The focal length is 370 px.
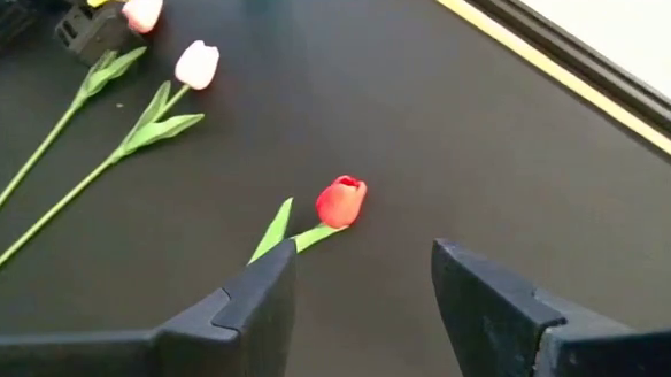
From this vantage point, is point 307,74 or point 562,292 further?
point 307,74

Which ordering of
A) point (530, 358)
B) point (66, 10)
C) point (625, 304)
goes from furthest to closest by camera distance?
point (66, 10) > point (625, 304) > point (530, 358)

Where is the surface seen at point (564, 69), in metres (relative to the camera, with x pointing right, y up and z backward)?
(0.222, 0.115, -0.357)

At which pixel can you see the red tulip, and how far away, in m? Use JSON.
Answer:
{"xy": [340, 202], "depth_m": 0.311}

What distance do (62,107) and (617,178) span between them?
21.99 inches

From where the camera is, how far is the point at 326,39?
39.2 centimetres

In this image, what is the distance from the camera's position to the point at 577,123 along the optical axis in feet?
1.132

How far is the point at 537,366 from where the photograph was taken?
6.0 centimetres

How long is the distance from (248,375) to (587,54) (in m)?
0.415

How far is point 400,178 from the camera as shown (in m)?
0.348

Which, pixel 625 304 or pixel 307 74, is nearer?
pixel 625 304

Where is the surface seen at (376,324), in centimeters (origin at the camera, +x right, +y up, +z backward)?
(3.5, -11.7, -31.8)

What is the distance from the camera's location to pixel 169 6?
1.386 feet

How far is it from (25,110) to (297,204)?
322mm

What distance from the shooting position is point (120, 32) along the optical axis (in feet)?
1.256

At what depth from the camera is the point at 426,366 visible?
1.005ft

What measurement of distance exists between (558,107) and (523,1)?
113 millimetres

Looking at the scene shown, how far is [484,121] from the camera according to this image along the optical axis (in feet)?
1.162
